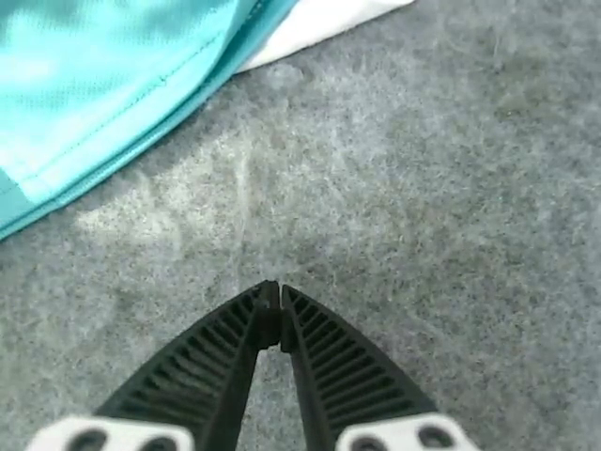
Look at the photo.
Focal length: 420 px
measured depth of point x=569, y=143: 13.9 cm
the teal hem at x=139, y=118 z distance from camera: 14.2 cm
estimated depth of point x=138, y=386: 8.3 cm
